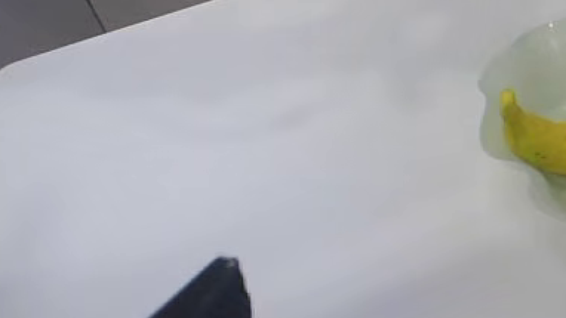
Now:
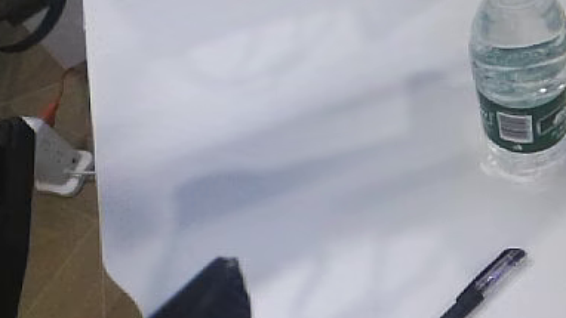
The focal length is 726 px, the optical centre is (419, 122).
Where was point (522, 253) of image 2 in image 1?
out of view
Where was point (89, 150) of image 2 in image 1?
out of view
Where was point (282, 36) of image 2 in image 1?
[192, 180]
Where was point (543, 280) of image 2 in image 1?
out of view
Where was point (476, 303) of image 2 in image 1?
out of view
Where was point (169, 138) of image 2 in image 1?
[68, 290]
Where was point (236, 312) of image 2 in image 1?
on the gripper
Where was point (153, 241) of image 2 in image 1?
out of view
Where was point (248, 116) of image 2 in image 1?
[153, 264]
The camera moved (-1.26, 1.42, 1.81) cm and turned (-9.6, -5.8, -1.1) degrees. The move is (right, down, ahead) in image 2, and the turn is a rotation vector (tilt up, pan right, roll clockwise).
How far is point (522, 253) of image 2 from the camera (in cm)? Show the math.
Match in image 1: out of view, so can't triangulate
Depth by eye: about 45.9 cm
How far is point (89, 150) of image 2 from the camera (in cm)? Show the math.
Match in image 1: out of view, so can't triangulate
Depth by eye: about 161.9 cm
